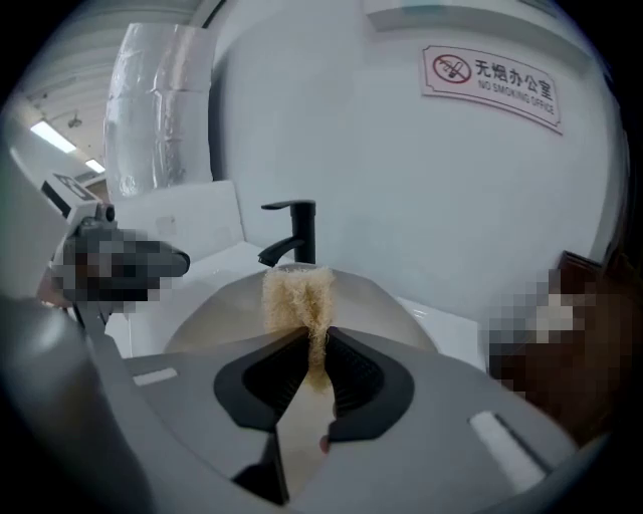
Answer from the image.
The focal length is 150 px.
(1) Let me know the depth of the spot at pixel (x=282, y=120).
(A) 0.51m (B) 0.29m
Solution: (B) 0.29m
(2) Which object, the spot at pixel (x=315, y=287) or the spot at pixel (x=397, y=146), has more distance to the camera?
(A) the spot at pixel (x=397, y=146) (B) the spot at pixel (x=315, y=287)
Solution: (A) the spot at pixel (x=397, y=146)
(3) How far is the spot at pixel (x=381, y=149) from me, looking through this camera?
(A) 0.32m (B) 0.48m (C) 0.72m (D) 0.22m
Solution: (D) 0.22m
(4) Depth of the spot at pixel (x=262, y=204) from the viewer?
(A) 0.43m (B) 0.27m (C) 0.70m
Solution: (A) 0.43m
